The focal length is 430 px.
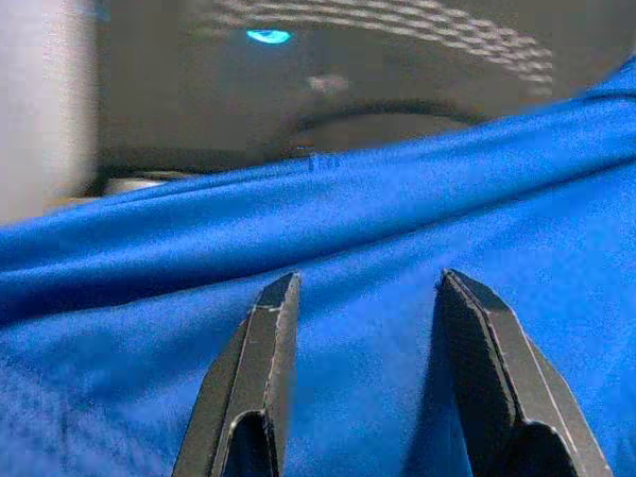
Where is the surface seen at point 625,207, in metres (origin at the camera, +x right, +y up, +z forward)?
(0.091, 0.009, 0.127)

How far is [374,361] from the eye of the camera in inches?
4.11

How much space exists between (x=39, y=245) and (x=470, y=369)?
0.113 m

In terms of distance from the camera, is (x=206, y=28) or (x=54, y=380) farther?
(x=206, y=28)

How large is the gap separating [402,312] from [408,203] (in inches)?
1.24

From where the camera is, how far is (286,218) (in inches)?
4.70

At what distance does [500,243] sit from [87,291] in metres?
0.113

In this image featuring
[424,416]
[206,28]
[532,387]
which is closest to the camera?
[532,387]

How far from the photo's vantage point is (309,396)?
10.1 centimetres

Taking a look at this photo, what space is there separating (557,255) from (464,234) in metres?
0.026

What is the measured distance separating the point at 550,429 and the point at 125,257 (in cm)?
10.3

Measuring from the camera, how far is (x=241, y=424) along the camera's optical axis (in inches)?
2.73

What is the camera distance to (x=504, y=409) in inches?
2.83

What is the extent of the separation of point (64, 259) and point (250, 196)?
5.4 cm

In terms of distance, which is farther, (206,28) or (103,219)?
(206,28)

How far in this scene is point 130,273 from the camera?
115mm

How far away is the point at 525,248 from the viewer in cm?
12.0

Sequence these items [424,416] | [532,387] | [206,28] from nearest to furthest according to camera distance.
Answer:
[532,387] < [424,416] < [206,28]

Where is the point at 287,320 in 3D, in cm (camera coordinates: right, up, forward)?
(-0.6, -1.7, 9.0)

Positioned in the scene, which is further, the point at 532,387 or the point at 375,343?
the point at 375,343

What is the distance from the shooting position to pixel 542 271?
0.381 ft

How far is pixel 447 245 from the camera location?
11.9 centimetres

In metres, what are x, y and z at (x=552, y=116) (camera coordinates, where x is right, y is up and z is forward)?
(0.077, 0.040, 0.140)
